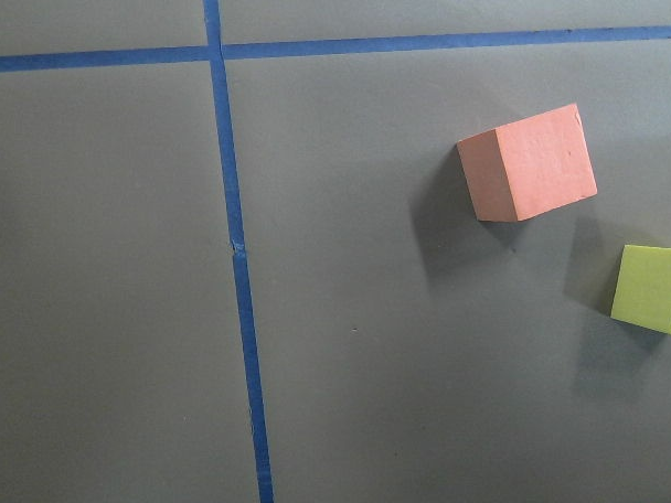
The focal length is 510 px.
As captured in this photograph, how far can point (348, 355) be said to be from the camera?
14.68 inches

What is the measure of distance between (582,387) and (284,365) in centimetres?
23.8

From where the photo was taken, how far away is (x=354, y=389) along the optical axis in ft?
1.232

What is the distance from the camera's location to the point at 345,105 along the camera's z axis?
35.9 centimetres

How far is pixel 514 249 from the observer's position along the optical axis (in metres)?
0.390

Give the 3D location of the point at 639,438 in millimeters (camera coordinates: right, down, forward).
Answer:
(250, 154, 422)

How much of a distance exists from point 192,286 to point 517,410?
0.264m

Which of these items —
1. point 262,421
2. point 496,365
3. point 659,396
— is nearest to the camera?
point 262,421

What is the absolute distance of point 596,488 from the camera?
0.418 m

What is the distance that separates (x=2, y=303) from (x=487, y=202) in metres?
0.329

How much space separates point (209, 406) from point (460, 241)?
0.710 feet

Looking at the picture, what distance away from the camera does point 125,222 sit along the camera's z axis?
1.111 ft

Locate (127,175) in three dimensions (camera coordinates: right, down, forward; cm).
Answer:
(-13.7, -5.0, 33.7)

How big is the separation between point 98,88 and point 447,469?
1.204 ft

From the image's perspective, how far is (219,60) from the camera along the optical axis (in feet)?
1.122

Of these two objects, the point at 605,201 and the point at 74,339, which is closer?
the point at 74,339

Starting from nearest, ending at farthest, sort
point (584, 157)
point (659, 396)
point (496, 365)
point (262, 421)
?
1. point (584, 157)
2. point (262, 421)
3. point (496, 365)
4. point (659, 396)

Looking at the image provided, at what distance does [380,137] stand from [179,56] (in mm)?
145

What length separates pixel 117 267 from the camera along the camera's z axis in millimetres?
340

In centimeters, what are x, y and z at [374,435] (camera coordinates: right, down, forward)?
(2.9, 13.6, 38.1)

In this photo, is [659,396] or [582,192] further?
[659,396]

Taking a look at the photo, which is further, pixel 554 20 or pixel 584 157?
pixel 554 20

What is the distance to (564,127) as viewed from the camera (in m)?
0.327
